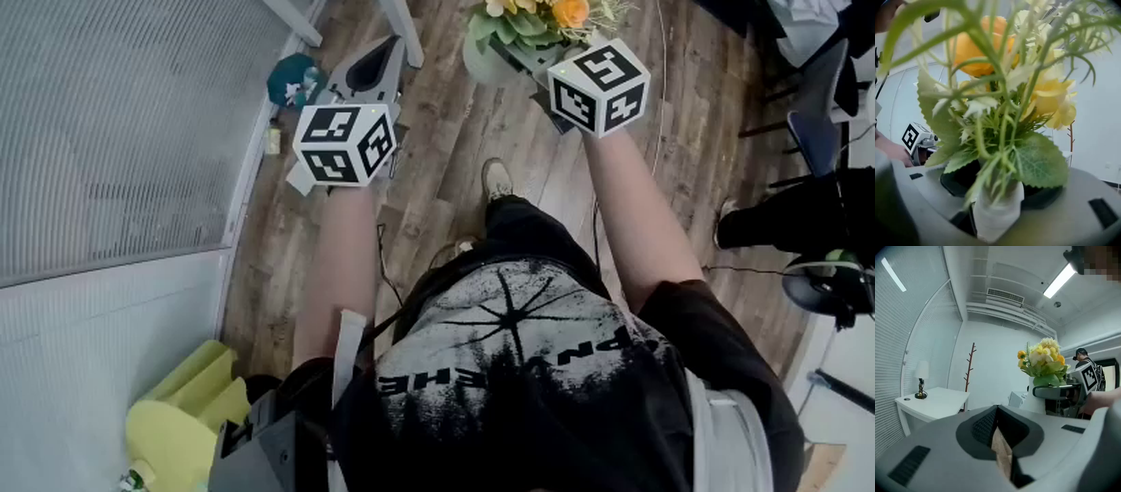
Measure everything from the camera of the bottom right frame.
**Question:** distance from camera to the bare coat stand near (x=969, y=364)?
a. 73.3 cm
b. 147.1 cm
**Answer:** b

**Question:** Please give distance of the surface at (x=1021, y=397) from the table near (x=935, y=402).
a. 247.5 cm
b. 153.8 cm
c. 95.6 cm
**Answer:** b

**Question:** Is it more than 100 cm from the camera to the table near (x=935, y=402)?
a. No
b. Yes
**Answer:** a

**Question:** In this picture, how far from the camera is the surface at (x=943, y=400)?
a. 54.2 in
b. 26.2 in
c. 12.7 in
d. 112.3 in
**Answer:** b

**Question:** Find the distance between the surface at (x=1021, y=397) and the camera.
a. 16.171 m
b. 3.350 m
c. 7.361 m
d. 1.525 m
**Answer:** d

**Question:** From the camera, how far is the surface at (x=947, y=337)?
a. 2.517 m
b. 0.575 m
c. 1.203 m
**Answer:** c

